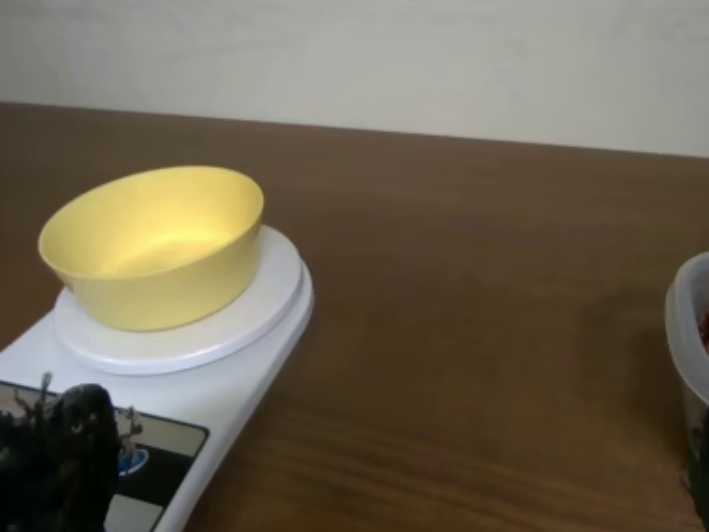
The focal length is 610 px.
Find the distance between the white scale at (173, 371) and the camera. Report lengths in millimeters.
314 mm
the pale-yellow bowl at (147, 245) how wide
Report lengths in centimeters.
11.2 cm
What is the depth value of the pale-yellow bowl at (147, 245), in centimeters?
38.8 cm
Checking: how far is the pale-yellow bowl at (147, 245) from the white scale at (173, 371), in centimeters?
10.6 cm
